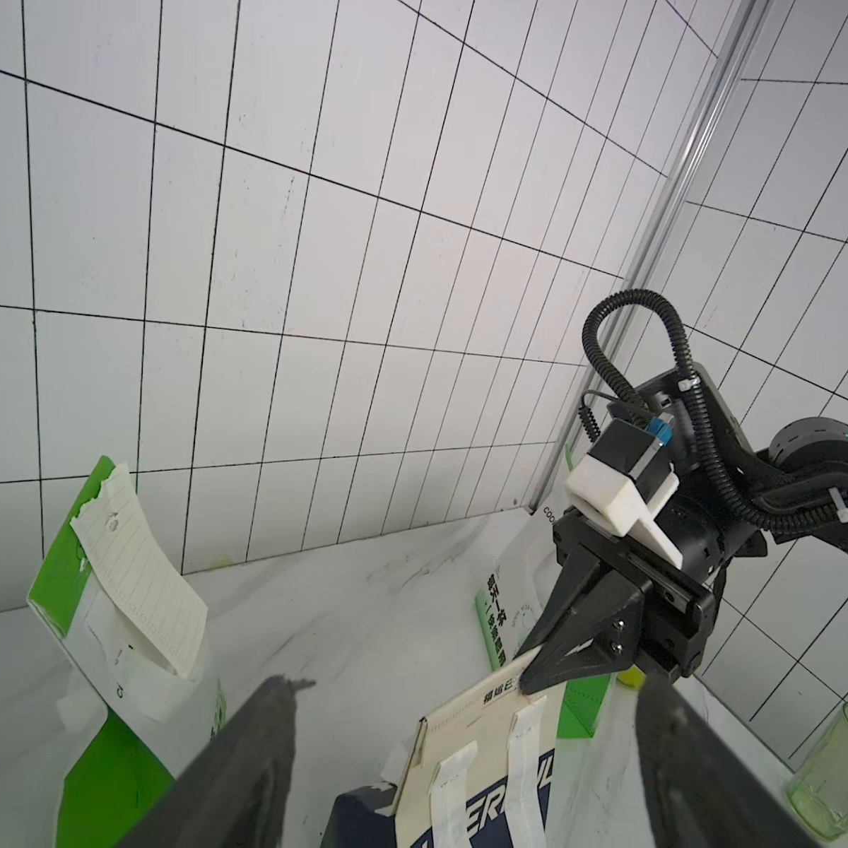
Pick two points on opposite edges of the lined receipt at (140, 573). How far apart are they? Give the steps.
Actual size: about 13.0 cm
Edge pixels: (97, 496), (193, 665)
Size in the image = sqrt((193 - 97)^2 + (665 - 496)^2) = 194 px
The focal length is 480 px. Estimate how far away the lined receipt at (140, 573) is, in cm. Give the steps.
Depth = focal length * actual size / size in the image = 480 * 13.0 / 194 = 32.2 cm
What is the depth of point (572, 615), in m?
0.27
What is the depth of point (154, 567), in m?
0.34
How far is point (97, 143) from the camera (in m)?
0.37
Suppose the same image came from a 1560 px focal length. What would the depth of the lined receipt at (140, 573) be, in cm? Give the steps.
Depth = focal length * actual size / size in the image = 1560 * 13.0 / 194 = 104.5 cm
